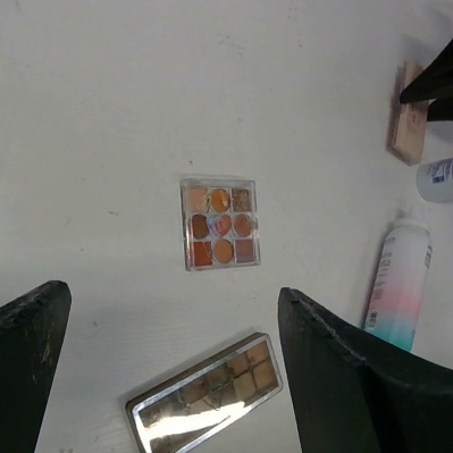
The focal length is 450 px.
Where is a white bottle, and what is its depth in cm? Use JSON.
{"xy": [394, 309], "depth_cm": 41.3}
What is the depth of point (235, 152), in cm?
37.2
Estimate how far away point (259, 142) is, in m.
0.387
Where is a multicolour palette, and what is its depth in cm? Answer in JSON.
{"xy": [219, 207], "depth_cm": 35.5}
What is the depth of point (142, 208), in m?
0.326
